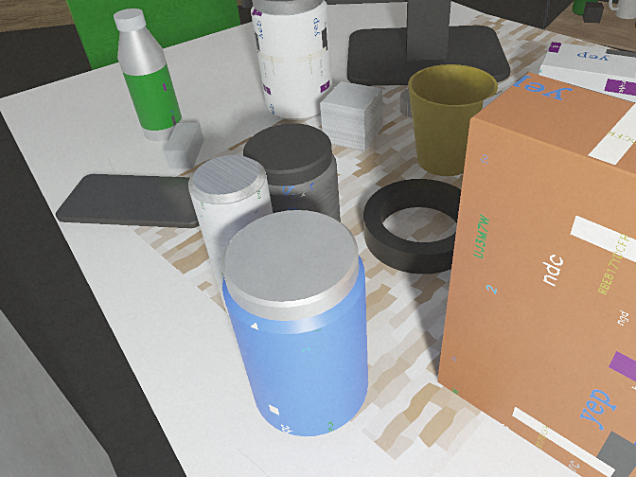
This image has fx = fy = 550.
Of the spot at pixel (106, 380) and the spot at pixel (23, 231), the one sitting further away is the spot at pixel (23, 231).
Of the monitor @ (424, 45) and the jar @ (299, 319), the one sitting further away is the monitor.
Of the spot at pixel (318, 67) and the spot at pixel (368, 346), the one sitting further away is the spot at pixel (318, 67).
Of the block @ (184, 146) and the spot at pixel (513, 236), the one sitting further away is the block @ (184, 146).
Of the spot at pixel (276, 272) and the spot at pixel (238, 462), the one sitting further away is the spot at pixel (238, 462).
